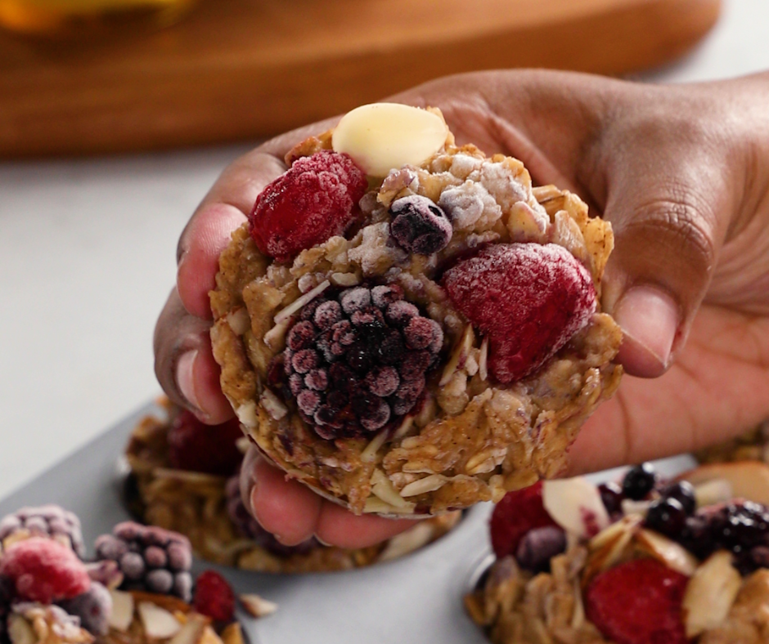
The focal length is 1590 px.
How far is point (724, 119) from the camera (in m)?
0.34
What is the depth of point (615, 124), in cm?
35.1
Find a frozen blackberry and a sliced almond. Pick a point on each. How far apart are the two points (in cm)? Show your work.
Frozen blackberry: at (357, 360), depth: about 26.1 cm
Sliced almond: at (388, 136), depth: about 27.4 cm
Difference in the image plane: about 3.9 cm
Depth difference = 27.4 - 26.1 = 1.3 cm
Total distance = sqrt(difference in the image plane^2 + depth difference^2) = sqrt(3.9^2 + 1.3^2) = 4.1 cm
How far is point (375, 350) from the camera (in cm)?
26.1
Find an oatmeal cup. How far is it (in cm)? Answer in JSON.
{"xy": [413, 319], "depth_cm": 26.1}
